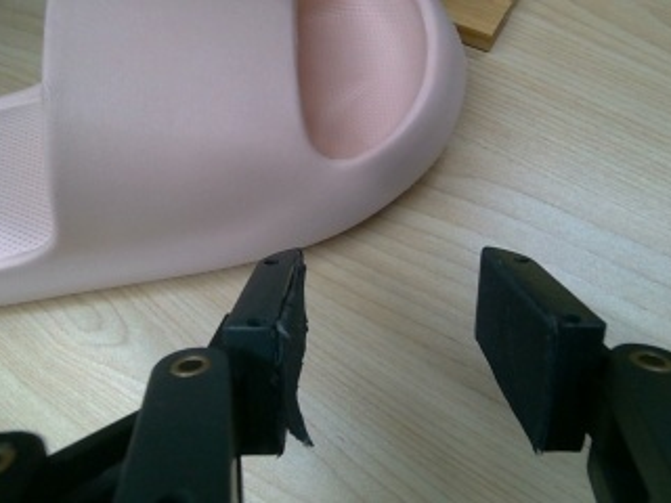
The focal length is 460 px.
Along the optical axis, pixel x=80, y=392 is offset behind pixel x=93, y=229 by 3 cm.
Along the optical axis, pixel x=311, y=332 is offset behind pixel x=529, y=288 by 9 cm.
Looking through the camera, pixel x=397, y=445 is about 15 cm away.
